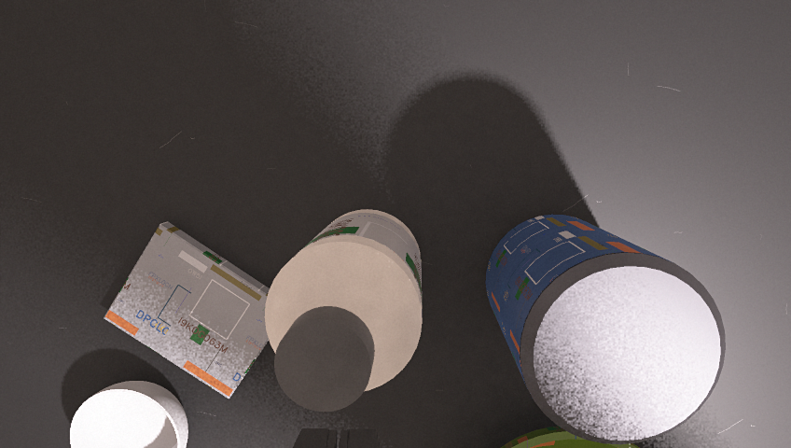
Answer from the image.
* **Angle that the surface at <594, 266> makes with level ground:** 45 degrees
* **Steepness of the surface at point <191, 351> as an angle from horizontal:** 0 degrees
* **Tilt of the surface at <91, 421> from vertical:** 19 degrees
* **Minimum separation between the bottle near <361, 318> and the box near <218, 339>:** 2 centimeters
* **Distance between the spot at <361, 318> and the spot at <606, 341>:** 9 centimeters
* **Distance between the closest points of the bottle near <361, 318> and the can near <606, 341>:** 4 centimeters
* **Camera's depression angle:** 81 degrees
